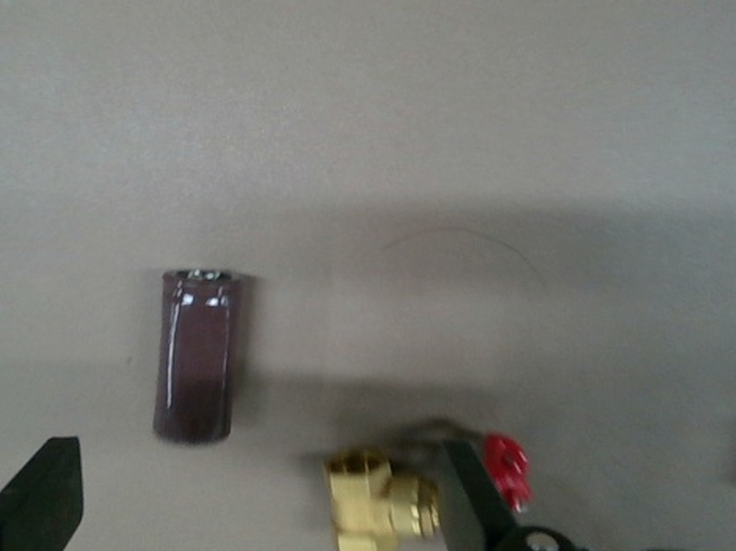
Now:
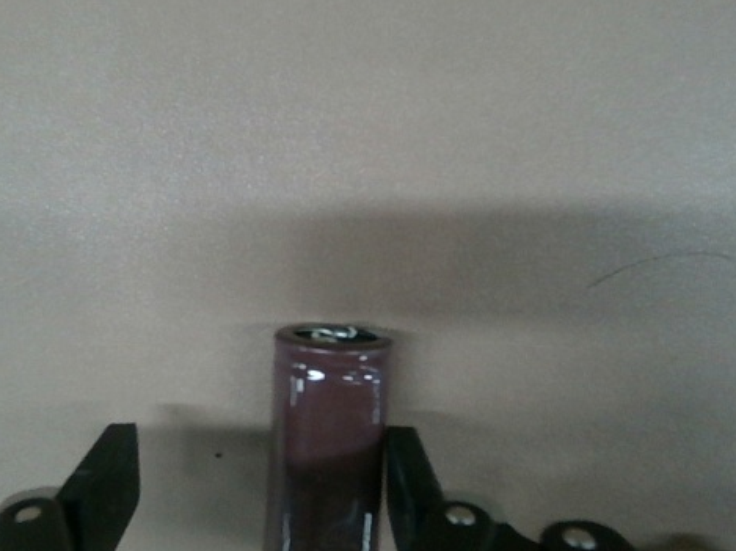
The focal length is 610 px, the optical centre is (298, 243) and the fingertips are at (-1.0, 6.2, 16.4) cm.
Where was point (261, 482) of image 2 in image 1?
[155, 375]
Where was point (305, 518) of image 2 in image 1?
[181, 396]
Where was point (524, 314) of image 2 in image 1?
[338, 266]
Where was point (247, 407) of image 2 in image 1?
[148, 326]
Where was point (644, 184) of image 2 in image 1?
[421, 181]
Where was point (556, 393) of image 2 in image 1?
[357, 321]
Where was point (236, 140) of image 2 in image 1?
[145, 139]
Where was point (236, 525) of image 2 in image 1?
[138, 404]
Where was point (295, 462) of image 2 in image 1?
[173, 359]
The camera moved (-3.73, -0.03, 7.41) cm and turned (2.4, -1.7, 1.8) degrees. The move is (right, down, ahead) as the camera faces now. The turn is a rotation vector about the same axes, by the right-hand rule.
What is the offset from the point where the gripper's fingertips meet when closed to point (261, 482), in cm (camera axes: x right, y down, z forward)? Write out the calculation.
Match in image 1: (155, 375)
Lens distortion: small
Corrected for the turn = (155, 375) rotated by (-2.4, 1.7, -1.8) degrees = (177, 405)
Disparity in x = 177 − 261 = -84 px
Pixels from centre = 177 − 298 = -121 px
Depth = (focal length × move right − pixels from centre × move ahead) / disparity = (610 × (-3.73) − (-121) × 7.41) / (-84) = (-2275.3 − (-896.61)) / (-84) = -1378.69 / (-84) = 16.4 cm
Right of the camera = (x − centre x) × depth / focal length = (261 − 298) × 16.4 / 610 = -1.0 cm
Down from the camera = (y − centre y) × depth / focal length = (482 − 243) × 16.4 / 610 = 6.4 cm
From the fingertips = (right, down, depth) − fingertips = (-1.0, 6.4, 16.4) − (-1.0, 6.2, 16.4) = (0.0, 0.2, 0.0) cm
Between the fingers? yes
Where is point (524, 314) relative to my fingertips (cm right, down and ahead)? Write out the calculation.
Match in image 1: (338, 266)
Lens distortion: small
Corrected for the turn = (338, 266) rotated by (-2.4, 1.7, -1.8) degrees = (357, 290)
Disparity in x = 357 − 524 = -167 px
Pixels from centre = 357 − 298 = 59 px
Depth = (focal length × move right − pixels from centre × move ahead) / disparity = (610 × (-3.73) − 59 × 7.41) / (-167) = (-2275.3 − 437.19) / (-167) = -2712.49 / (-167) = 16.2 cm
Right of the camera = (x − centre x) × depth / focal length = (524 − 298) × 16.2 / 610 = 6.0 cm
Down from the camera = (y − centre y) × depth / focal length = (314 − 243) × 16.2 / 610 = 1.9 cm
From the fingertips = (right, down, depth) − fingertips = (6.0, 1.9, 16.2) − (-1.0, 6.2, 16.4) = (7.0, -4.3, -0.2) cm
Between the fingers? no
